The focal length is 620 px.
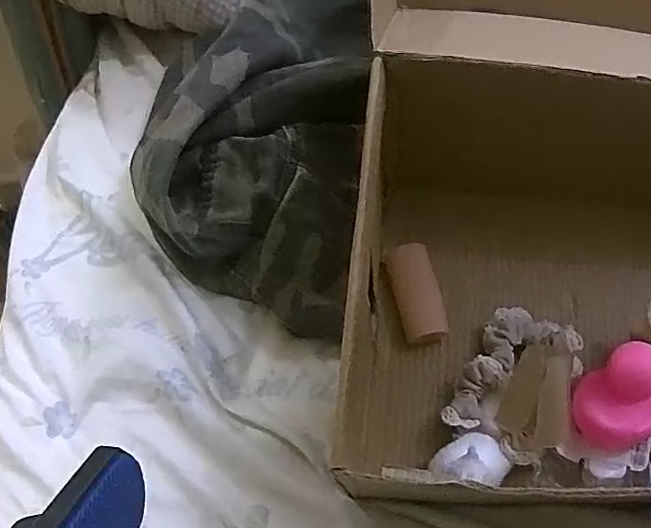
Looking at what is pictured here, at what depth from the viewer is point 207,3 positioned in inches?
18.21

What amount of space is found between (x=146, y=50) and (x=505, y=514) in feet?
1.570

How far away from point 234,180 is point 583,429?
0.228 m

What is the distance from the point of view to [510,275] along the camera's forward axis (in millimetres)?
324

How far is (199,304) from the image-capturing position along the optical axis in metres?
0.341

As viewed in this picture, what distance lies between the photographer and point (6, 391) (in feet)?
1.038

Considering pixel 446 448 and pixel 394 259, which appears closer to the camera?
pixel 446 448

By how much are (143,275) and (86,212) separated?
0.085 m

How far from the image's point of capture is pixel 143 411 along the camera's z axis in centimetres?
29.9

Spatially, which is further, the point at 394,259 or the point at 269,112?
the point at 269,112

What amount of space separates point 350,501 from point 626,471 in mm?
132

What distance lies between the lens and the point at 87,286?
1.176 feet

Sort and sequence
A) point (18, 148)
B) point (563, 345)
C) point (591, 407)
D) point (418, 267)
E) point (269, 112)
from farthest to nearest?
point (18, 148), point (269, 112), point (418, 267), point (563, 345), point (591, 407)

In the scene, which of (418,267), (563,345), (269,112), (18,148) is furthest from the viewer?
(18,148)

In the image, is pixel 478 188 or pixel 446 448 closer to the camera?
pixel 446 448

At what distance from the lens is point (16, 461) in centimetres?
28.3

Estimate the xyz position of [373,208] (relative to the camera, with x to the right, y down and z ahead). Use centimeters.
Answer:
(2.0, -2.4, 26.1)

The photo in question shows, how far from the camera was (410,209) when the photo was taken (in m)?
0.348

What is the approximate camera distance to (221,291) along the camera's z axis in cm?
34.7

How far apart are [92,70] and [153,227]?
0.269 m

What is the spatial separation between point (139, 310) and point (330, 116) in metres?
0.164

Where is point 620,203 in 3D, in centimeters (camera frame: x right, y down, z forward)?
(17.4, -3.7, 33.5)

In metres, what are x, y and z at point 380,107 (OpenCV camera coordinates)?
(0.024, -0.070, 0.267)
